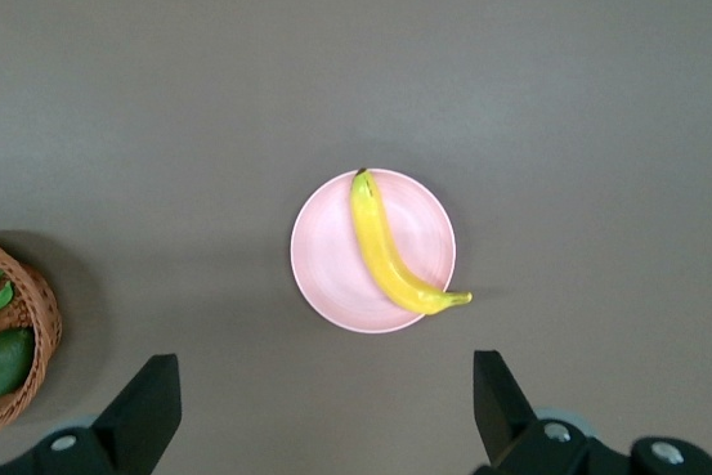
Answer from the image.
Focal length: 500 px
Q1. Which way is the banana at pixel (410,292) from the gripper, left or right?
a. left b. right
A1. b. right

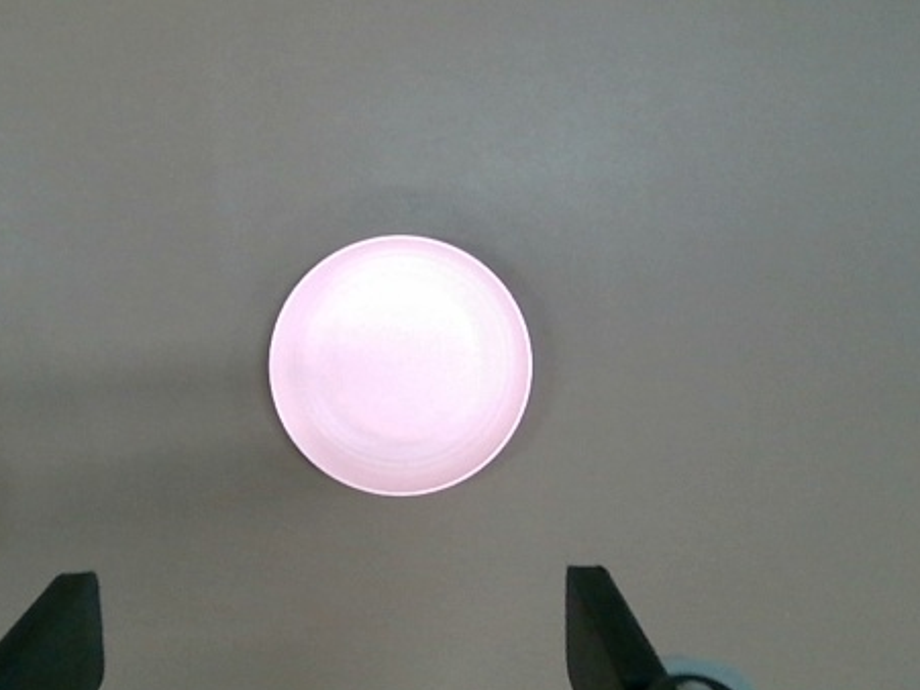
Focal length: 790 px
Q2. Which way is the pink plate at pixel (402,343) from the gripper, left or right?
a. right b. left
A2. a. right

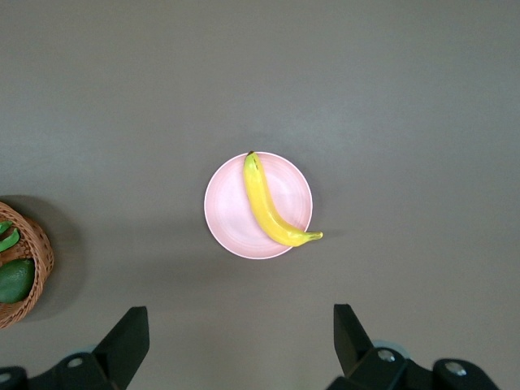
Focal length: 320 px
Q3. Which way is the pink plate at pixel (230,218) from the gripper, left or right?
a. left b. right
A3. a. left

